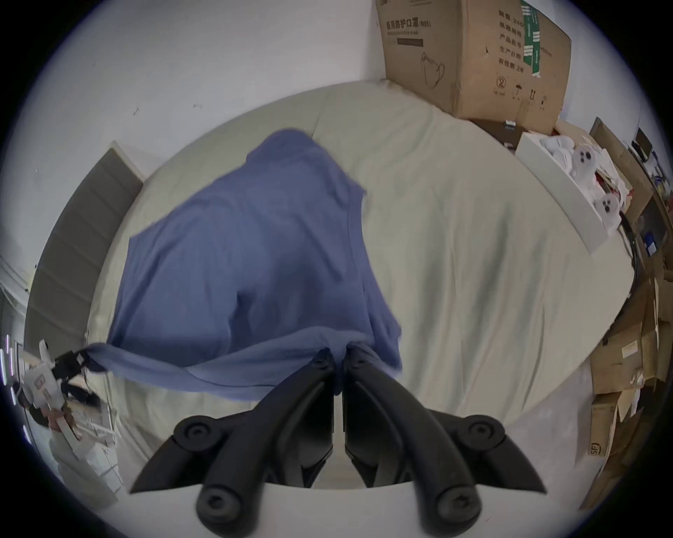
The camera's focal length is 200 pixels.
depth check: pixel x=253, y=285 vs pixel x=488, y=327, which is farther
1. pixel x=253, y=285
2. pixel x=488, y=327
1
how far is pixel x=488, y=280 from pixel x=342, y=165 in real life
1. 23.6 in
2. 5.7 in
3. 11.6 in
3
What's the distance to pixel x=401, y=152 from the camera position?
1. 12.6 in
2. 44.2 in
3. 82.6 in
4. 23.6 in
1
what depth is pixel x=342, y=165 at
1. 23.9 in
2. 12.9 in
2
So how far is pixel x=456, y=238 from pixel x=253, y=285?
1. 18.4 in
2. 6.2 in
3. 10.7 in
3
